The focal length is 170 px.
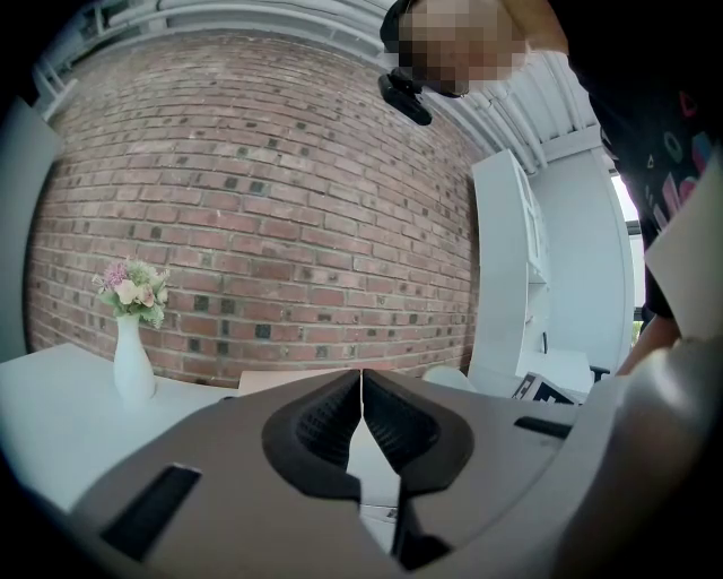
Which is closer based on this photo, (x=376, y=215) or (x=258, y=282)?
(x=258, y=282)

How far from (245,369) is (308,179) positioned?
63.3cm

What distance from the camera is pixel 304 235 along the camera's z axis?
0.502m

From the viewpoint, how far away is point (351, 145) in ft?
1.876

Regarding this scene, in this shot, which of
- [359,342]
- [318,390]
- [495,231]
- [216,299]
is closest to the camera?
[318,390]

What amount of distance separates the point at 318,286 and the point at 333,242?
0.153 meters

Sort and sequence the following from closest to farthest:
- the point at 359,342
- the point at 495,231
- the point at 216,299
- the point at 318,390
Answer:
1. the point at 318,390
2. the point at 216,299
3. the point at 359,342
4. the point at 495,231

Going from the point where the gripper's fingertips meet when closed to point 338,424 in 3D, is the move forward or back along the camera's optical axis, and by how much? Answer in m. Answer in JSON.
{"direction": "back", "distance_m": 0.037}

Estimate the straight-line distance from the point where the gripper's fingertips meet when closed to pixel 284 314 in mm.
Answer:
437

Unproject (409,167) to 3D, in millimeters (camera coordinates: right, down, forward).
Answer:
(233, -567, 704)

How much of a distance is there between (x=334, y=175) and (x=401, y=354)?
0.736m

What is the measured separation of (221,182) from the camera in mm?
386

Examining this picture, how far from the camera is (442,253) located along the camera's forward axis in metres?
0.785

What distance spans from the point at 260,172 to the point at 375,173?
431mm

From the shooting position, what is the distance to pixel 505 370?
634 mm

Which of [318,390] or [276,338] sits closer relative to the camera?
[318,390]

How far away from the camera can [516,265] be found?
65.9cm

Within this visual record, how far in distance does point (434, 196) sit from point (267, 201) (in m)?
0.763

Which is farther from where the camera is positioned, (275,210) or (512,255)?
(512,255)

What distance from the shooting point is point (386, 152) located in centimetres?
64.7

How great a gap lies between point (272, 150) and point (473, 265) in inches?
44.82

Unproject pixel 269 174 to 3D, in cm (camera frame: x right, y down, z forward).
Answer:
(-28.9, -35.5, 44.8)

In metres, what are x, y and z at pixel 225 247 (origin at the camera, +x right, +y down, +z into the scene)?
(-0.382, -0.112, 0.404)

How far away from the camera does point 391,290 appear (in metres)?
0.644

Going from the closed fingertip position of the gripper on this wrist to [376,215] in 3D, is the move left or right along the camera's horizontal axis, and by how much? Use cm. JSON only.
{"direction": "right", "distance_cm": 5.3}

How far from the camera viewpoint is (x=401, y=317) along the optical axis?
0.667 meters

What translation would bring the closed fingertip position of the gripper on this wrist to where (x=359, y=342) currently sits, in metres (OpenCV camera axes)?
(-0.011, 0.142, 0.475)
